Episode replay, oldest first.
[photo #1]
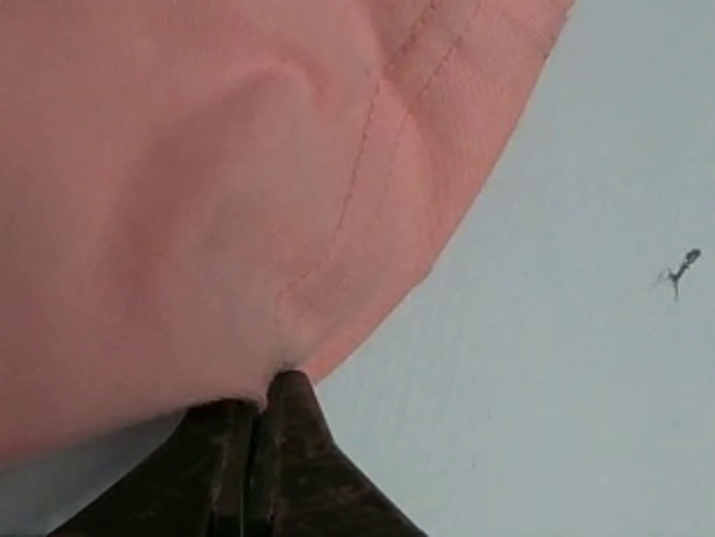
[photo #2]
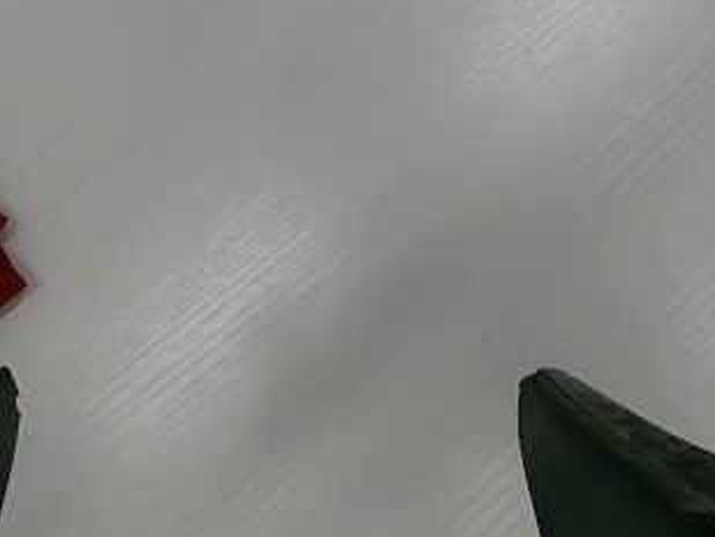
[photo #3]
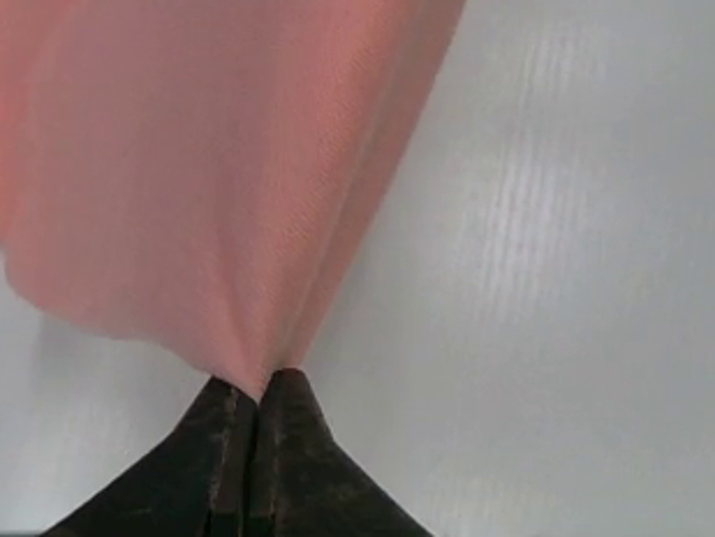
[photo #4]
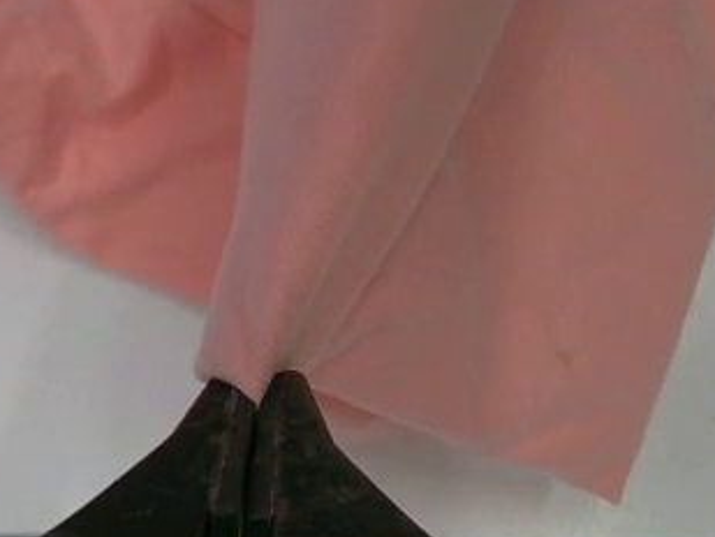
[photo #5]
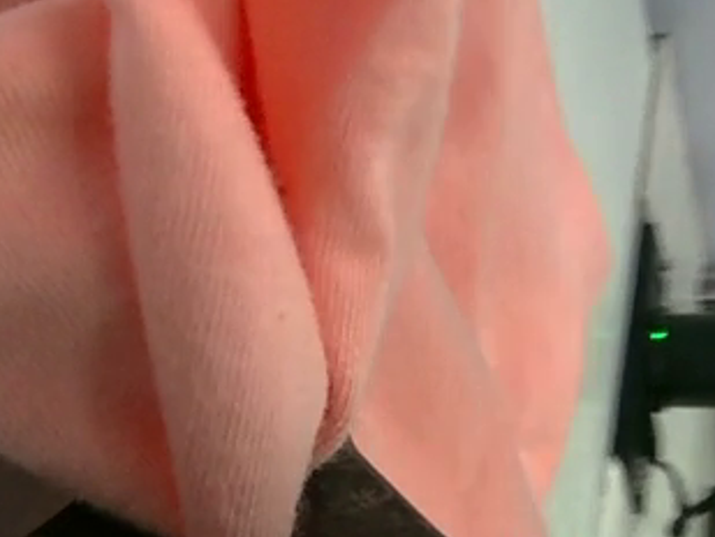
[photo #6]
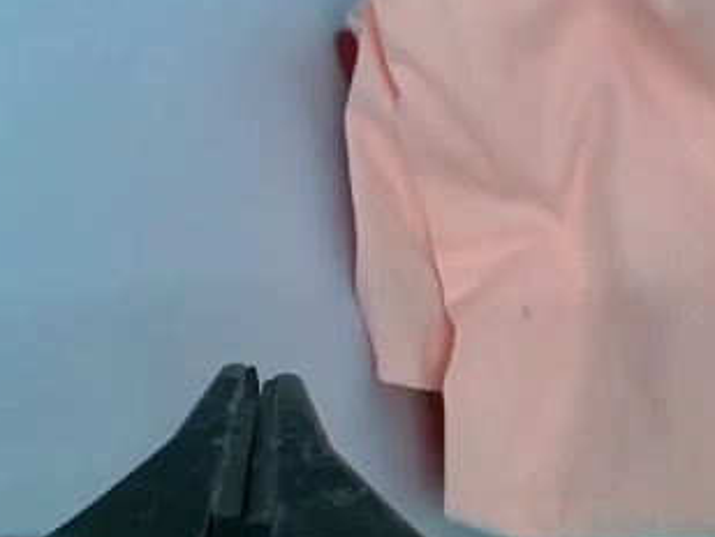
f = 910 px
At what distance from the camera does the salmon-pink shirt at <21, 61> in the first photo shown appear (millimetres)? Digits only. 112
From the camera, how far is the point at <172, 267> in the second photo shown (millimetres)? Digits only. 321
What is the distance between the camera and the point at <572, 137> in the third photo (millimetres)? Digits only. 359
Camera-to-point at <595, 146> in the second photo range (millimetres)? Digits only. 322
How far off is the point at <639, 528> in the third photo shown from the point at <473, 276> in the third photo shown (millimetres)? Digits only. 114
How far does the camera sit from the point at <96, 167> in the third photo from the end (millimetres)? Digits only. 278
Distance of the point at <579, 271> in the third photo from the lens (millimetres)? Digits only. 352
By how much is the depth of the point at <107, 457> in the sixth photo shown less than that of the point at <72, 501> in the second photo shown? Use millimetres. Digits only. 95
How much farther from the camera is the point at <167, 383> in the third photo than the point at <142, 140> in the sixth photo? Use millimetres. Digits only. 62
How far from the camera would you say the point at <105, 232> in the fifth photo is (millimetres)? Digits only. 93
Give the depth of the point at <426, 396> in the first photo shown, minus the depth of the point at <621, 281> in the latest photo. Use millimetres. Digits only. -158
